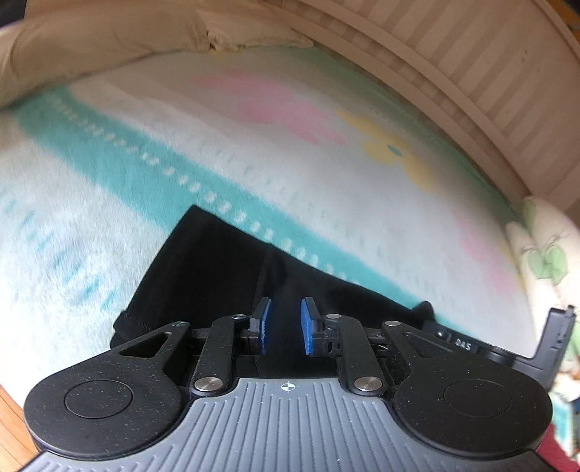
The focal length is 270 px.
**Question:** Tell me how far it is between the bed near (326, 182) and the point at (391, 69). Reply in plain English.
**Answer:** Roughly 99.9 centimetres in a straight line.

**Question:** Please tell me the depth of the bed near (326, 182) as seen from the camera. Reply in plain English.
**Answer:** It's roughly 40.1 centimetres from the lens.

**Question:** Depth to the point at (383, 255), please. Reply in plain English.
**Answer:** The depth is 37.1 centimetres.

